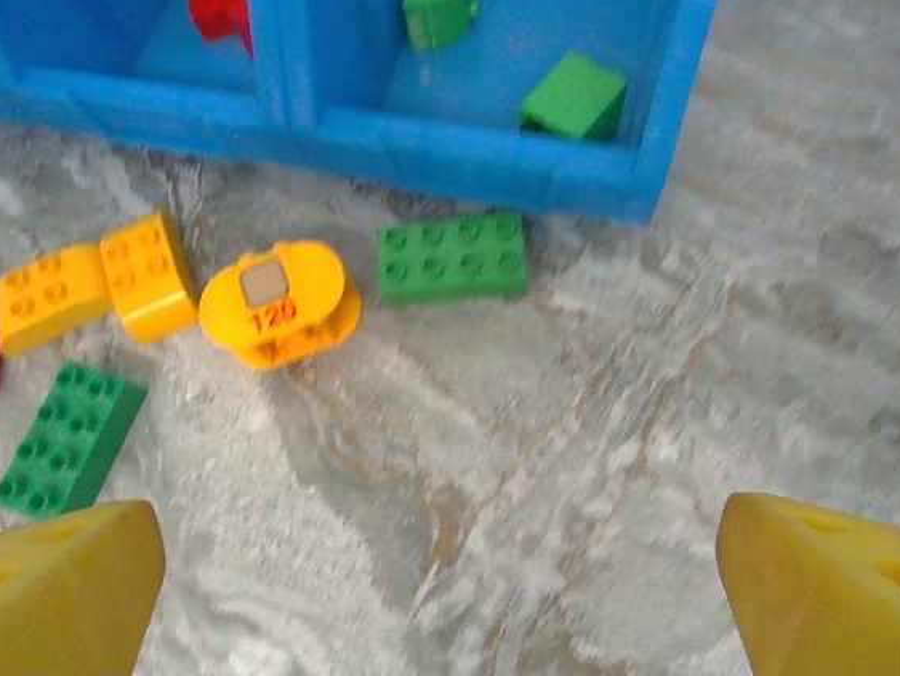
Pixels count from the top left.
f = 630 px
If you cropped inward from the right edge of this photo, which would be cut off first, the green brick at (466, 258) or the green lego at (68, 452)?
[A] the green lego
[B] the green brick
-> [B] the green brick
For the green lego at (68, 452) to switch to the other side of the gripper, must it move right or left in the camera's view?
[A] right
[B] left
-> [A] right
